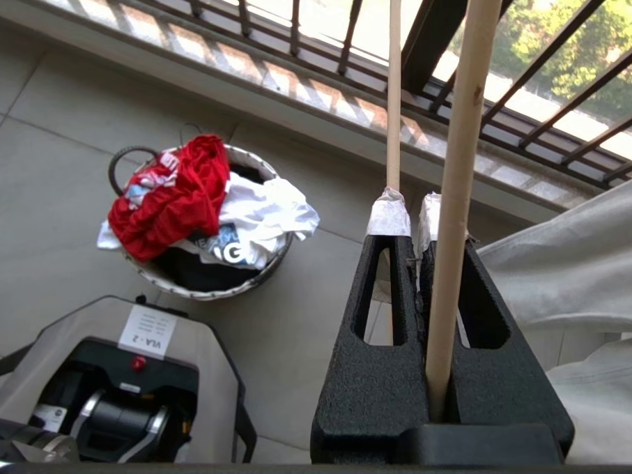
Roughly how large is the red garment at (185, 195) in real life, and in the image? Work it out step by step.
Physical size: about 25.4 cm
Edges: (114, 231), (228, 174)
Size in the image = sqrt((228 - 114)^2 + (231 - 174)^2) = 127 px
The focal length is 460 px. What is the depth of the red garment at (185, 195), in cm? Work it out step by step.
Depth = focal length * physical size / size in the image = 460 * 25.4 / 127 = 92.0 cm
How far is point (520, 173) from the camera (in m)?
1.205
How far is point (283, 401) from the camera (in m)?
1.265
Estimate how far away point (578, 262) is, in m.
0.677
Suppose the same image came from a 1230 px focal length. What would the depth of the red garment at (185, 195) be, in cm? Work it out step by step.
Depth = focal length * physical size / size in the image = 1230 * 25.4 / 127 = 246.0 cm
